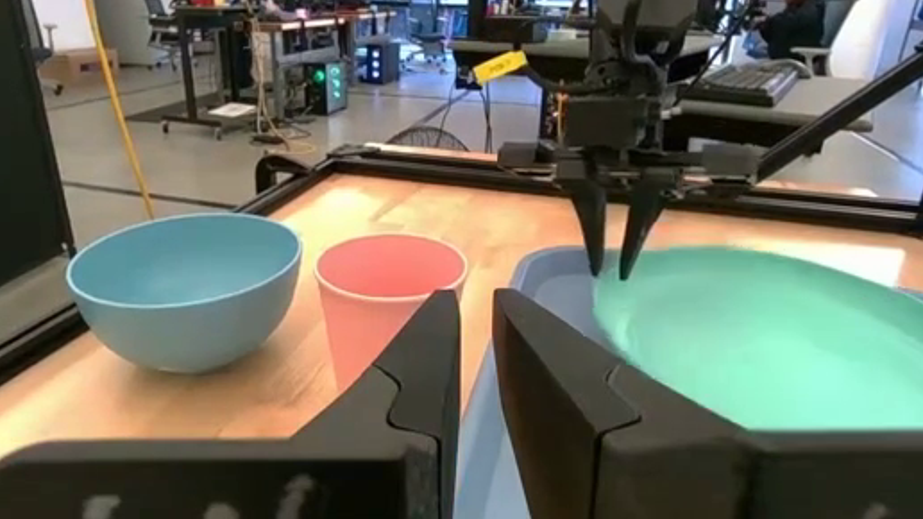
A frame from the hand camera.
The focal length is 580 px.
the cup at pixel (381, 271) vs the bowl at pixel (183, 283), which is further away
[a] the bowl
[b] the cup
[a]
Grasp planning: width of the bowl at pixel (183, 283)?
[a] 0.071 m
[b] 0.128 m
[b]
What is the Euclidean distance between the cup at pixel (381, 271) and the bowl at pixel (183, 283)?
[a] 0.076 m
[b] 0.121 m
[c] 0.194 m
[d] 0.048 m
[c]
